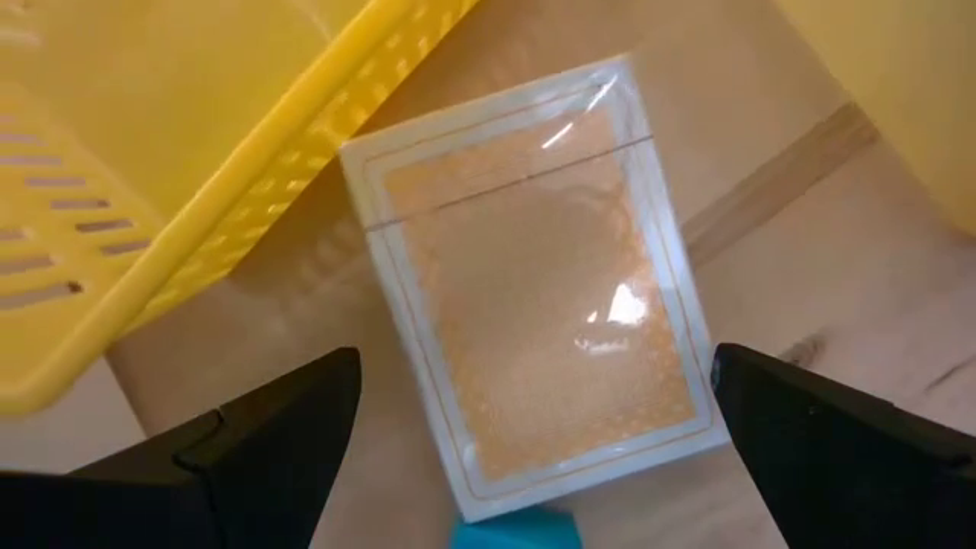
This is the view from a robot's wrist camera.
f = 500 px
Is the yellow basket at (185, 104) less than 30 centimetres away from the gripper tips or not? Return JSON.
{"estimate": true}
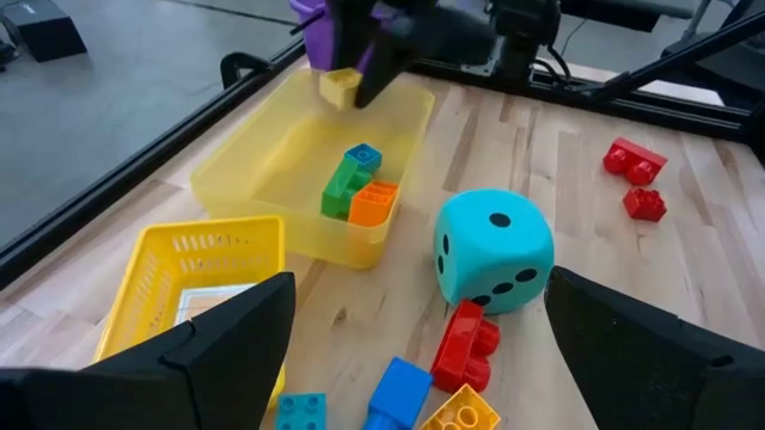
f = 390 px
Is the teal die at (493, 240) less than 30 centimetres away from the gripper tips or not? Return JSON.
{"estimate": true}
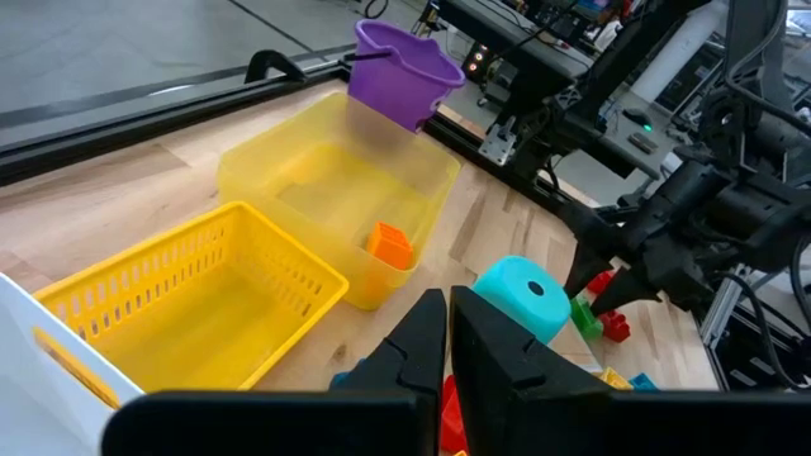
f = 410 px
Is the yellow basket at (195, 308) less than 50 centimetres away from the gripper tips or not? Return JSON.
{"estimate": true}
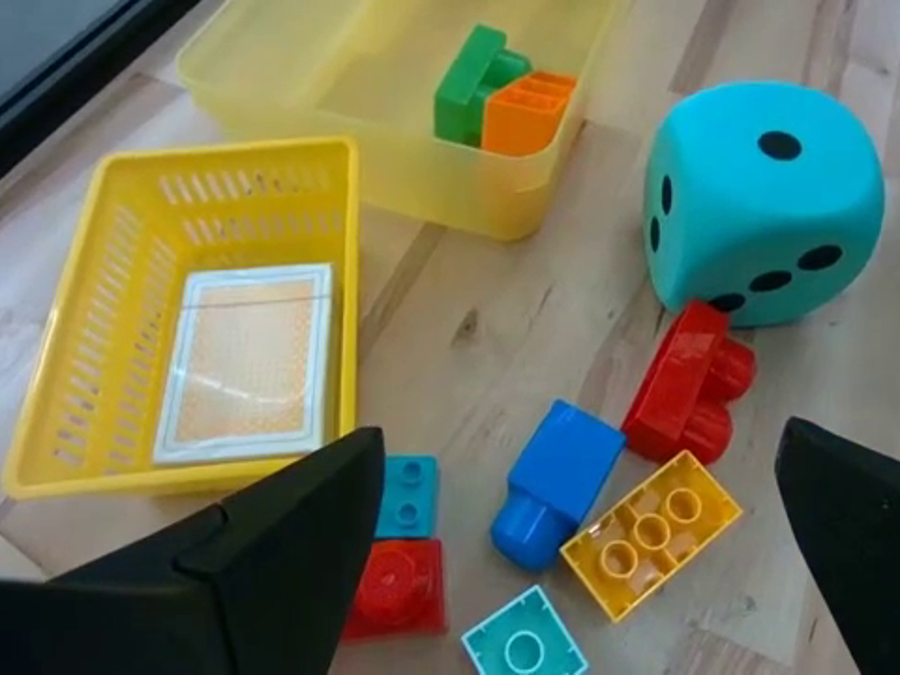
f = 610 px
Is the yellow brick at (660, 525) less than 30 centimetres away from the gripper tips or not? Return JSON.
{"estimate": true}
